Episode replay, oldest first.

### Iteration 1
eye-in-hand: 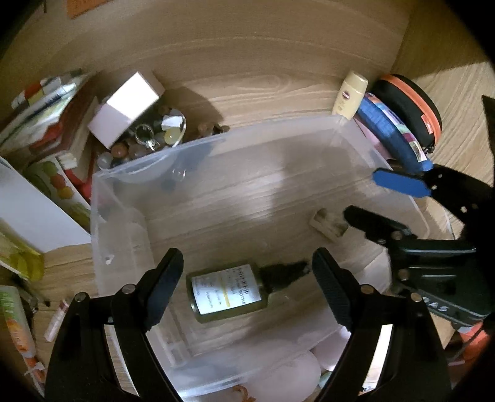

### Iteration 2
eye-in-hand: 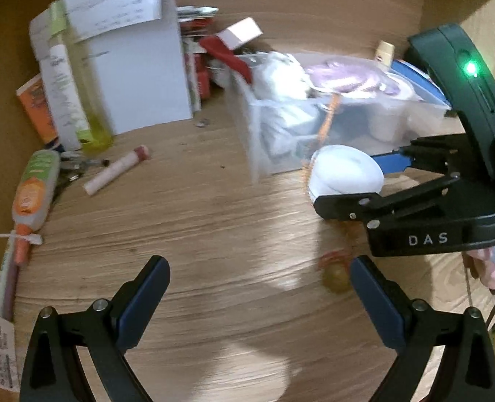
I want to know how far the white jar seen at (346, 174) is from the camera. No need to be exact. Approximately 16 cm
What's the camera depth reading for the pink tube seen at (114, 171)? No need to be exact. Approximately 21 cm
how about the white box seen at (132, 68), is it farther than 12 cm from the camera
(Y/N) Y
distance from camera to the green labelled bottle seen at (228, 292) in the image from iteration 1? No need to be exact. Approximately 11 cm
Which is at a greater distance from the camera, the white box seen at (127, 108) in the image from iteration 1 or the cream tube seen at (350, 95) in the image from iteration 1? The cream tube
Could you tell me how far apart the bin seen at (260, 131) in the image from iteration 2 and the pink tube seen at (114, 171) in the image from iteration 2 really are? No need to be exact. Approximately 16 cm
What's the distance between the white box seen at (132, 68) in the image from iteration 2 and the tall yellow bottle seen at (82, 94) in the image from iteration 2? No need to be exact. Approximately 7 cm
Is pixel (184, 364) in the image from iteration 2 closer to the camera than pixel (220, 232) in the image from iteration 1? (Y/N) Y
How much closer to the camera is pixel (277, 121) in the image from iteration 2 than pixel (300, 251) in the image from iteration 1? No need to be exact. 2 cm
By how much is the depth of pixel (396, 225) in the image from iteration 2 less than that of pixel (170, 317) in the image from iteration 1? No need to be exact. 4 cm
